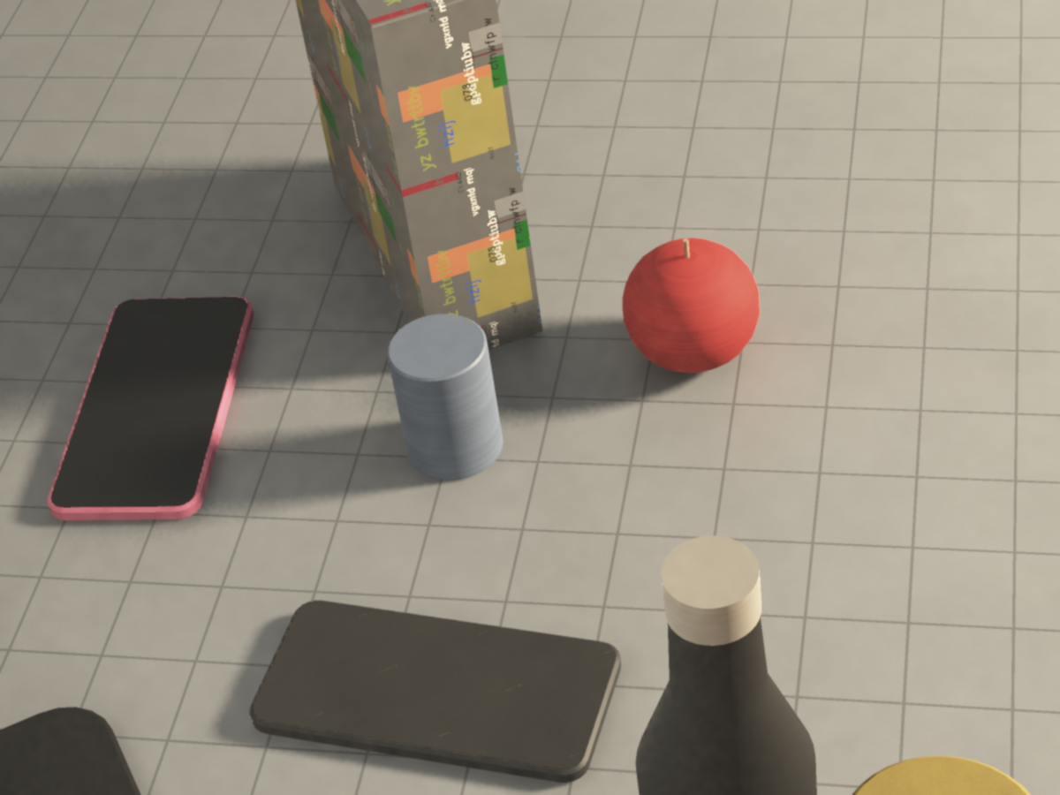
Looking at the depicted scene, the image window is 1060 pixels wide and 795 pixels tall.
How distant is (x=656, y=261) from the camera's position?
41.66 inches

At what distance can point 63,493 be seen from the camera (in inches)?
41.74

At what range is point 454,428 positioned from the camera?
40.39 inches

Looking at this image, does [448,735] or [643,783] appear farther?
[448,735]

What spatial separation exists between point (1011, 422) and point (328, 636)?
0.333m

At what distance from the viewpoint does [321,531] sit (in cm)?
103.4

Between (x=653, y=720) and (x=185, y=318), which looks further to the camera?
(x=185, y=318)

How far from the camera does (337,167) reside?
119.6 cm

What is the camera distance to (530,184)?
1.211 meters

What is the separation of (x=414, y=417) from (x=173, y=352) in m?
0.166

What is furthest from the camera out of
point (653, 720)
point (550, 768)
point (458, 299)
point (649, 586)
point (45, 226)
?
point (45, 226)

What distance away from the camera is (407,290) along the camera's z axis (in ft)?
3.639

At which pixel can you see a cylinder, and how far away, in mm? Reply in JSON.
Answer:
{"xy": [445, 396], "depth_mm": 1012}

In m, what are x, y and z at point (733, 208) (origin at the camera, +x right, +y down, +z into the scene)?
(0.108, -0.100, 1.176)

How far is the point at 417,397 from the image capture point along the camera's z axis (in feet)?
3.329

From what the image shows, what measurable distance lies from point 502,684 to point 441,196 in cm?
24.0

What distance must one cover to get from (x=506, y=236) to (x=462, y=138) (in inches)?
2.57

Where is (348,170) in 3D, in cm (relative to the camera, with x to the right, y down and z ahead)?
(-9.5, -11.9, 116.4)
